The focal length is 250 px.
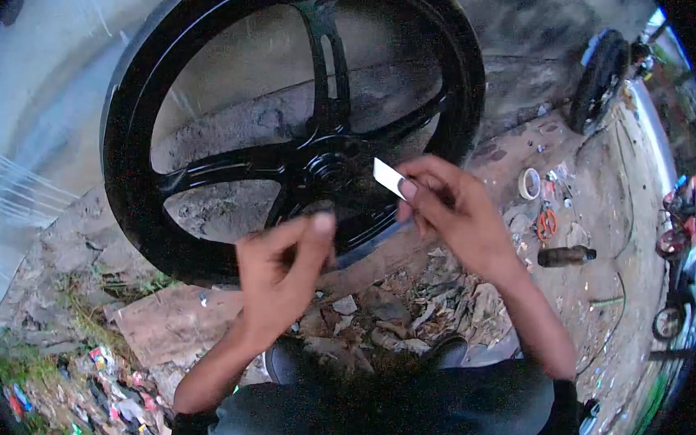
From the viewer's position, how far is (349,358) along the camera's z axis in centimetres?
53.6

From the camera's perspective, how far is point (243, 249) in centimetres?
19.3

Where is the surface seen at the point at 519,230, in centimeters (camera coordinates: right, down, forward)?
(53.6, 4.2, 64.6)

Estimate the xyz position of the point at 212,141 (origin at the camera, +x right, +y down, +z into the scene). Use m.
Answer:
(-0.188, -0.106, 0.300)

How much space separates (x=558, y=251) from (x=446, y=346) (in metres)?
0.549

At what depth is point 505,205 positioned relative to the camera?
64.8 cm

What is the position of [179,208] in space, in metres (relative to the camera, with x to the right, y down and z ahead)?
(-0.304, -0.016, 0.377)

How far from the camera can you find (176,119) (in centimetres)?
27.4

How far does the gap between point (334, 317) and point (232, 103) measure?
0.492 meters

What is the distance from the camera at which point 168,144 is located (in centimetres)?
28.0

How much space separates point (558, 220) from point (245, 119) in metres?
1.003

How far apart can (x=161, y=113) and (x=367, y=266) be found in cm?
50.5

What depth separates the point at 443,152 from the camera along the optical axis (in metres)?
0.347

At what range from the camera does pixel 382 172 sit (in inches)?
9.31

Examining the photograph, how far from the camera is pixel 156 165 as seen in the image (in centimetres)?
27.8

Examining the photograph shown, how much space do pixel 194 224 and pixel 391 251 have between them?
428 mm

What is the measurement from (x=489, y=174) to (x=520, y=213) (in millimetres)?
179

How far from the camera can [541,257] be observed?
2.133 feet
